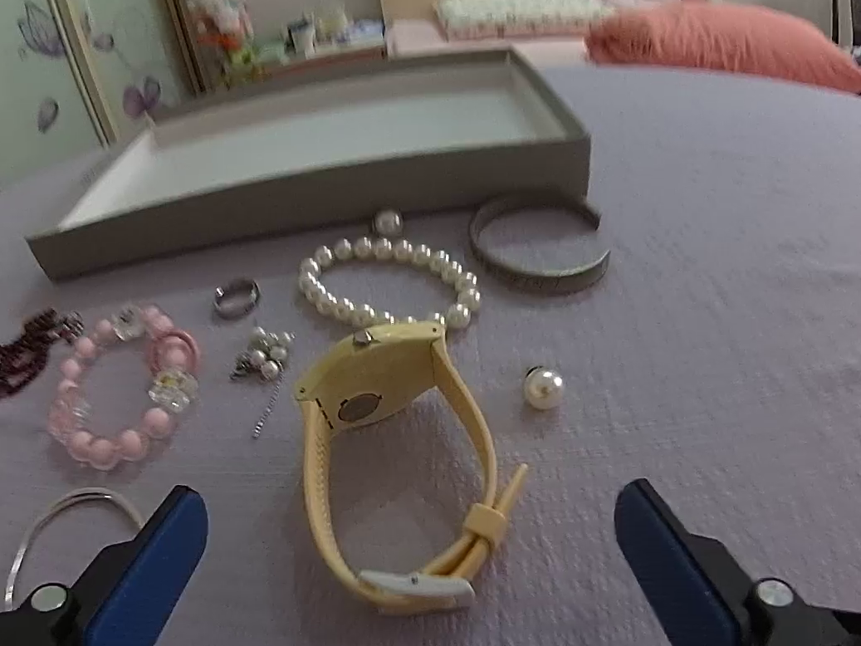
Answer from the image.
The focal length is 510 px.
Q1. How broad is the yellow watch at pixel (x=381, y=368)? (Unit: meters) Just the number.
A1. 0.053

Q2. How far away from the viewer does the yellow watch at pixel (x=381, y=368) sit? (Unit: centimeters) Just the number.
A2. 14.6

